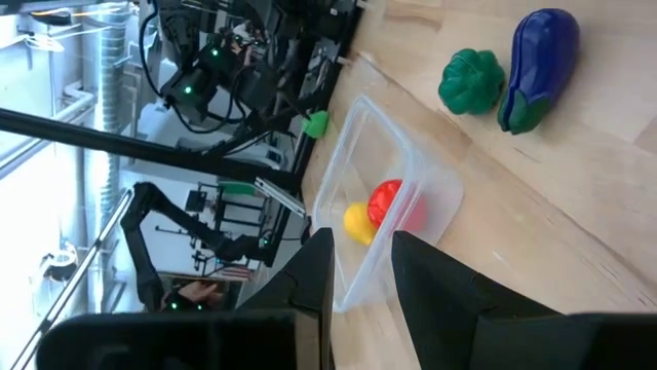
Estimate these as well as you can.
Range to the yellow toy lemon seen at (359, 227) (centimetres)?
Maybe 37.1 cm.
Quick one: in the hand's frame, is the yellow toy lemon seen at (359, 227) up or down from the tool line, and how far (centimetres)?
The gripper's vertical error to the yellow toy lemon seen at (359, 227), expressed in its own frame, is 11.6 cm down.
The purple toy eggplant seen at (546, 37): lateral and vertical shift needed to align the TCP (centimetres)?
Just 11.9 cm right and 7.0 cm up.
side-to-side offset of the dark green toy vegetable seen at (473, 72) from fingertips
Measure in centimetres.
Should be 9.7 cm right.
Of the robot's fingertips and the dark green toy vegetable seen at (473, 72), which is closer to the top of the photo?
The dark green toy vegetable seen at (473, 72) is closer to the top edge than the robot's fingertips.
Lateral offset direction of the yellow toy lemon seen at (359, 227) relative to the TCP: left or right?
Hmm, right.
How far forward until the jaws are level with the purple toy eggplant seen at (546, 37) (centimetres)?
11.6 cm more.
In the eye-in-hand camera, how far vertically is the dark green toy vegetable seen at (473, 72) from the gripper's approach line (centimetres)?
5.0 cm up.
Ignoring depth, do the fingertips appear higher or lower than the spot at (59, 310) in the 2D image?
In the 2D image, the fingertips appear higher than the spot at (59, 310).
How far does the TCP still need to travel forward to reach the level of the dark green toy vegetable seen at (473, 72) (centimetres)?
The dark green toy vegetable seen at (473, 72): 16.0 cm.
